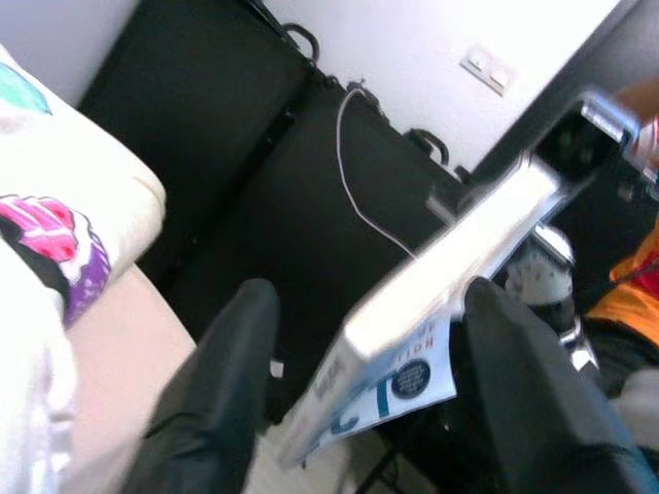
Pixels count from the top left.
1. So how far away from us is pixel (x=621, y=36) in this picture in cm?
111.2 centimeters
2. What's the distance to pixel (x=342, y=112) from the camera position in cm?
92.3 centimeters
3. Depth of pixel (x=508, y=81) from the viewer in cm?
120.0 centimeters
